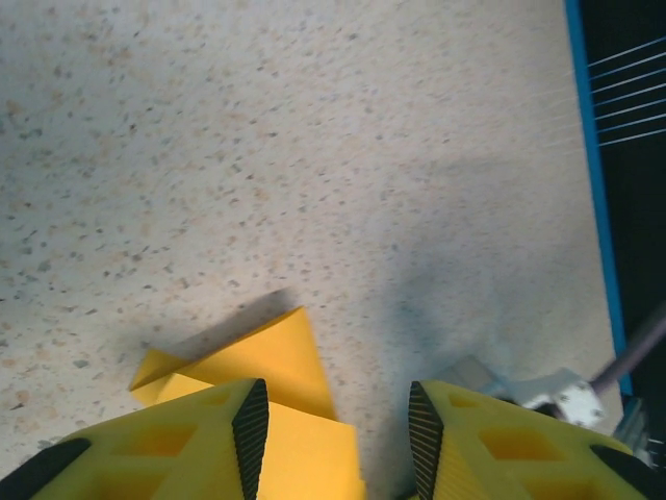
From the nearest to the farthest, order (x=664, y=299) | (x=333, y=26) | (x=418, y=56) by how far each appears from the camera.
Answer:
(x=333, y=26), (x=418, y=56), (x=664, y=299)

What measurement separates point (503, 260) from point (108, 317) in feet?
0.982

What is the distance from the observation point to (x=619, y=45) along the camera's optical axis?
53.5 cm

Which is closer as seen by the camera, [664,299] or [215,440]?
[215,440]

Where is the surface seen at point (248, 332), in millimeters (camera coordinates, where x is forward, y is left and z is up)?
(181, 38, -37)

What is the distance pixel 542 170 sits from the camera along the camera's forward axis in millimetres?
411

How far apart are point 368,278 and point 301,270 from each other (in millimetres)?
48

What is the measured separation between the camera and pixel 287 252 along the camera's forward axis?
0.199 m

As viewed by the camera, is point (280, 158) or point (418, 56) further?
point (418, 56)

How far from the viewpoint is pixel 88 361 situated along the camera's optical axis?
140 mm

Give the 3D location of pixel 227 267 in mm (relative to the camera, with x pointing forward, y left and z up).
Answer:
(178, 46, -8)

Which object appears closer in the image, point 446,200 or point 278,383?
point 278,383

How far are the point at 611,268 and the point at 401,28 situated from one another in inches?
19.07

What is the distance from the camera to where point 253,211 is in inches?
7.39

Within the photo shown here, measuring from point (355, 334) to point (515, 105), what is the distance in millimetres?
291

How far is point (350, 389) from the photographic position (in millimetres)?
219

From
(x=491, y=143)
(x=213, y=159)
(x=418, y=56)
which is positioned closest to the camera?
(x=213, y=159)

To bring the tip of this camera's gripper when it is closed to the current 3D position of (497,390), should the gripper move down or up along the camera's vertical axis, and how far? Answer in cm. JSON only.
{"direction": "down", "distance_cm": 3.0}

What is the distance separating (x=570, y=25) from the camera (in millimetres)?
526

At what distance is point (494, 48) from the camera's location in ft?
1.186

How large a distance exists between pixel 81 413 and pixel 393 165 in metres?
0.204

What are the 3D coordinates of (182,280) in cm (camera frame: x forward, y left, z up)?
(16.4, 6.1, -1.3)

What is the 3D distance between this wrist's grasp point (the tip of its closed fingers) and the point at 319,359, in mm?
114

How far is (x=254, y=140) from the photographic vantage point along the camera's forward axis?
191 mm

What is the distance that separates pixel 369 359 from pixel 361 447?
47 mm

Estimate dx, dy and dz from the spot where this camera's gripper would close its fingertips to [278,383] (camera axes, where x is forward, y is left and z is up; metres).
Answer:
(0.090, 0.026, -0.026)

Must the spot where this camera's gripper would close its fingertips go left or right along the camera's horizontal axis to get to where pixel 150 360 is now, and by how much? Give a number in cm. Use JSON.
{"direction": "left", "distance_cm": 7.1}
